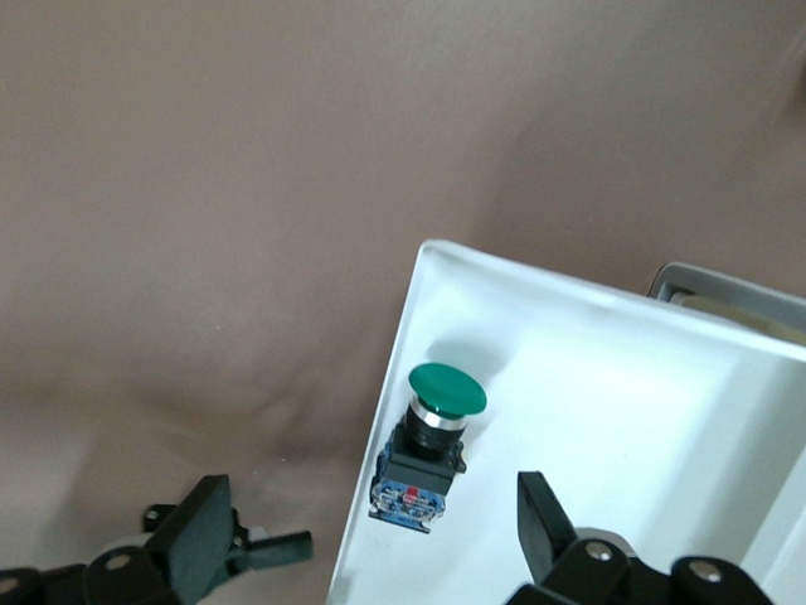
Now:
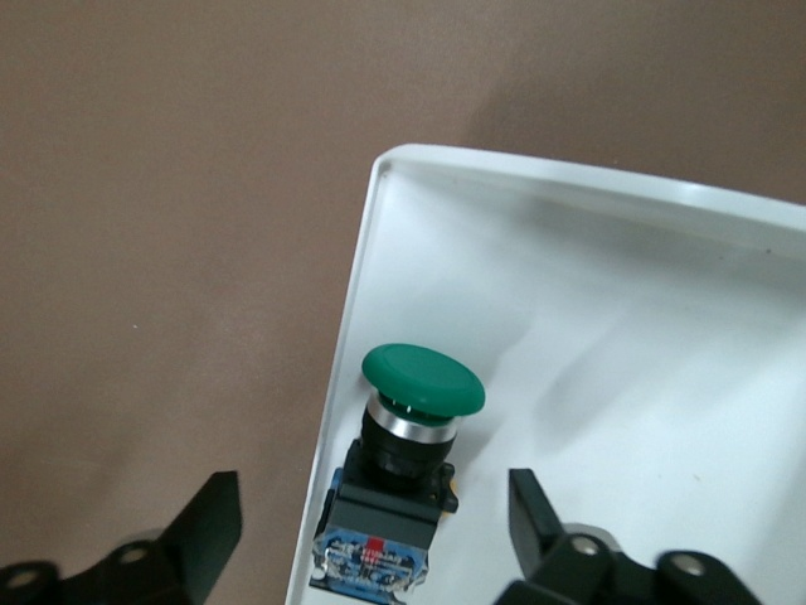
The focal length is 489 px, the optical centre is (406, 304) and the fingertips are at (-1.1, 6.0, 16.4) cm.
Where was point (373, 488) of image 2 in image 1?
[412, 456]
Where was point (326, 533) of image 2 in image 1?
[381, 483]
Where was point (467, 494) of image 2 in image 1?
[471, 461]
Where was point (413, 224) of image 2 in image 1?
[445, 287]
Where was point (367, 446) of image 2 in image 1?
[409, 430]
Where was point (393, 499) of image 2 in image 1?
[425, 463]
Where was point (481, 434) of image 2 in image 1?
[482, 422]
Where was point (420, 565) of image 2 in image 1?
[440, 505]
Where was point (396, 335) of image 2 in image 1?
[430, 356]
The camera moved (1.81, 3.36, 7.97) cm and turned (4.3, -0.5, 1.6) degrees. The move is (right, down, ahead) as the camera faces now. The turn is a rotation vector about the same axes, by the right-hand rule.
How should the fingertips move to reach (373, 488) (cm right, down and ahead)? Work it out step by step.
In image 1: (412, 456)
Lens distortion: small
Corrected for the turn = (412, 456) rotated by (-4.3, 0.5, -1.6) degrees = (421, 497)
Disparity in x = 421 - 373 = 48 px
Pixels from centre = 421 - 406 = 15 px
Depth = (focal length * move right - pixels from centre * move ahead) / disparity = (489 * 1.81 - 15 * 7.97) / 48 = (885.09 - 119.55) / 48 = 765.54 / 48 = 15.9 cm
Right of the camera = (x - centre x) * depth / focal length = (373 - 406) * 15.9 / 489 = -1.1 cm
Down from the camera = (y - centre y) * depth / focal length = (488 - 304) * 15.9 / 489 = 6.0 cm
From the fingertips = (right, down, depth) - fingertips = (-1.1, 6.0, 15.9) - (-1.1, 6.0, 16.4) = (0.0, 0.0, -0.5) cm
Would closing now pinch that exact spot? yes
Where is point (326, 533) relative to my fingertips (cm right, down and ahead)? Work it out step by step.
In image 1: (381, 483)
Lens distortion: small
Corrected for the turn = (381, 483) rotated by (-4.3, 0.5, -1.6) degrees = (390, 526)
Disparity in x = 390 - 326 = 64 px
Pixels from centre = 390 - 406 = -16 px
Depth = (focal length * move right - pixels from centre * move ahead) / disparity = (489 * 1.81 - (-16) * 7.97) / 64 = (885.09 - (-127.52)) / 64 = 1012.61 / 64 = 15.8 cm
Right of the camera = (x - centre x) * depth / focal length = (326 - 406) * 15.8 / 489 = -2.6 cm
Down from the camera = (y - centre y) * depth / focal length = (533 - 304) * 15.8 / 489 = 7.4 cm
From the fingertips = (right, down, depth) - fingertips = (-2.6, 7.4, 15.8) - (-1.1, 6.0, 16.4) = (-1.5, 1.4, -0.6) cm
Would closing now pinch that exact spot? maybe
